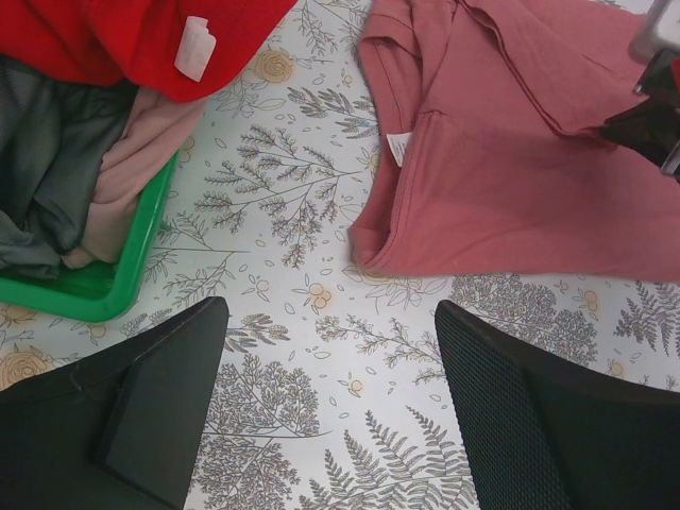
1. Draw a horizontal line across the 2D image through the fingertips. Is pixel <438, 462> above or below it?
below
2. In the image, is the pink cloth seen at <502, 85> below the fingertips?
no
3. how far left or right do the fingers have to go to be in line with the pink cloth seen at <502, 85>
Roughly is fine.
14 cm to the right
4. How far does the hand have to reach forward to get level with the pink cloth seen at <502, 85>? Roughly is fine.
24 cm
